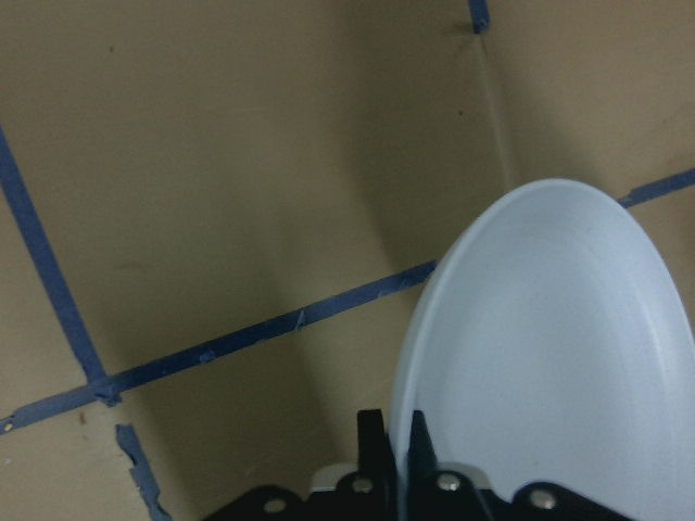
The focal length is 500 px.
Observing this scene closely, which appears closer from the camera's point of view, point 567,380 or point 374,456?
point 374,456

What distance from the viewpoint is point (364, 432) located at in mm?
143

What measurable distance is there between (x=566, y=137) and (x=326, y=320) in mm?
167

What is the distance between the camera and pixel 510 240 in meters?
0.192

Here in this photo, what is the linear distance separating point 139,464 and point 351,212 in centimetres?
17.2

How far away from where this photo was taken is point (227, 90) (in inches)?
9.55

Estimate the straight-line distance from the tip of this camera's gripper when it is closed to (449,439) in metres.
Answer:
0.034

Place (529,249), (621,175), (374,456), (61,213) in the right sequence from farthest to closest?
(621,175), (61,213), (529,249), (374,456)

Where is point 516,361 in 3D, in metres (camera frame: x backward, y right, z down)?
(-0.204, 0.066, 0.042)

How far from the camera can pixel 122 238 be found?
0.243 meters

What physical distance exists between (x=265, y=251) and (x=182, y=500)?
0.143m

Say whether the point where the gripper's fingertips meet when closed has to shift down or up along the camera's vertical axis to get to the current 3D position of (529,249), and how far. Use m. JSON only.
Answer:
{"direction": "up", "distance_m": 0.063}

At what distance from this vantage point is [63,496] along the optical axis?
257 mm

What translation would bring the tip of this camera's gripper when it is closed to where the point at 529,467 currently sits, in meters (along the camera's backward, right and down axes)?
(-0.043, 0.060, 0.026)

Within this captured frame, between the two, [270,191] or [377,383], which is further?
[377,383]

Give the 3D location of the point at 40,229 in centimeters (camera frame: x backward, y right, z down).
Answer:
(-23.6, -14.7, -1.4)

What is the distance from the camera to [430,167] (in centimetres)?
26.7

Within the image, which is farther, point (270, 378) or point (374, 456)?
point (270, 378)

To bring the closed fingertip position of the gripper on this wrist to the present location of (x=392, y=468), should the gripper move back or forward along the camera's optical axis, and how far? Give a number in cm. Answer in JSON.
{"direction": "back", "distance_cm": 3.4}

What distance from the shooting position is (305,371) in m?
0.272

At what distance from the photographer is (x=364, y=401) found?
28.0cm

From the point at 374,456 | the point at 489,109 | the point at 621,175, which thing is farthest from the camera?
the point at 621,175

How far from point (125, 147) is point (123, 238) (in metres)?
0.044

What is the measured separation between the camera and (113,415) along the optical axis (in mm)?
256

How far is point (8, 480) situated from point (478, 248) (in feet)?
0.840

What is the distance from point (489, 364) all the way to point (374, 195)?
0.109 meters

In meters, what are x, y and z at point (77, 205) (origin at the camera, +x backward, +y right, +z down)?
(-0.237, -0.130, -0.026)
